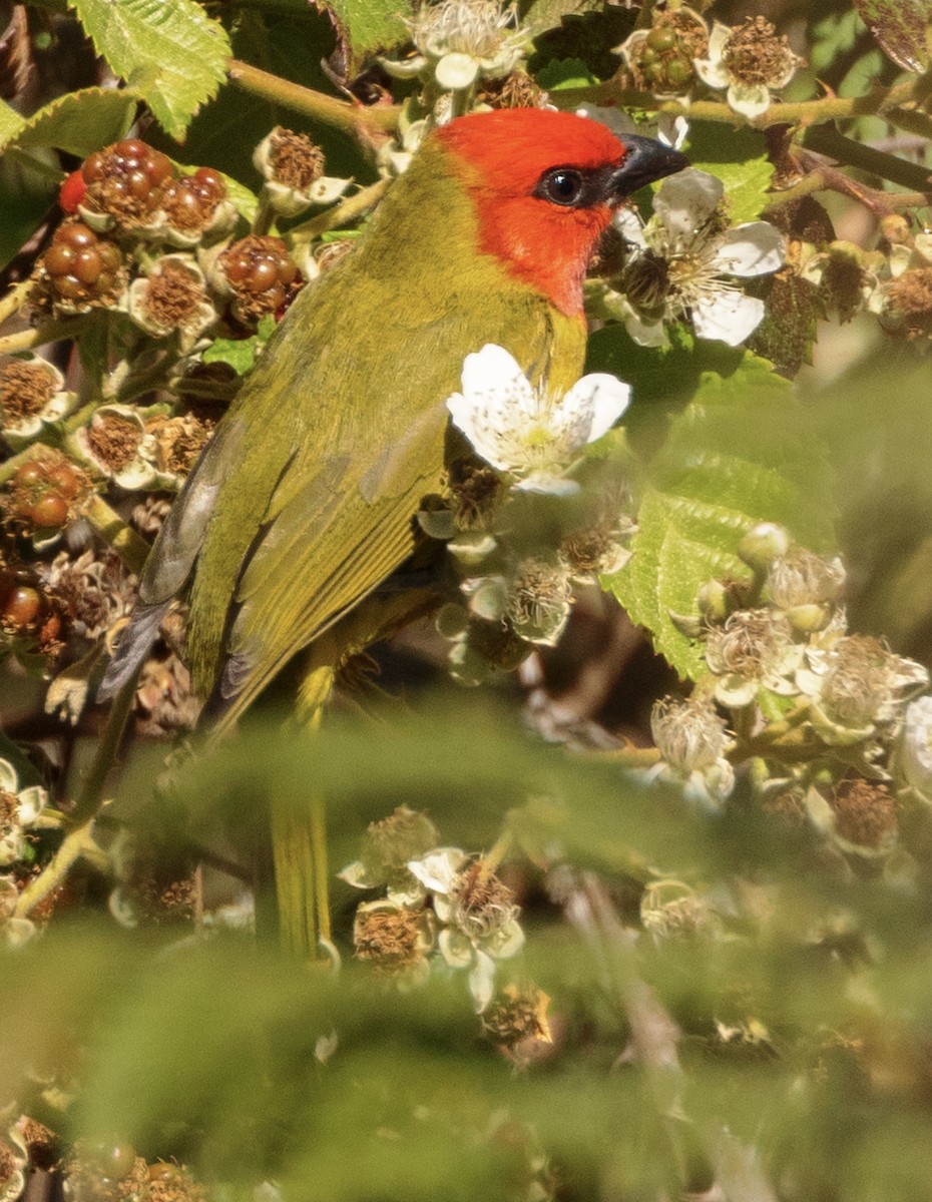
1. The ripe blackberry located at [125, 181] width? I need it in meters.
About 0.014 m
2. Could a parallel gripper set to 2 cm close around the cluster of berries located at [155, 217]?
No
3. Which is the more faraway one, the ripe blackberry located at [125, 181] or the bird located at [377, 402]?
The bird
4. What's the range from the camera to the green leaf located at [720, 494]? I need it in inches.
About 11.2 in
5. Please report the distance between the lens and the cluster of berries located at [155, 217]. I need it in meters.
About 0.298 m
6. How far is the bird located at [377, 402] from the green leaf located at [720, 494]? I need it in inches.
About 3.1 in
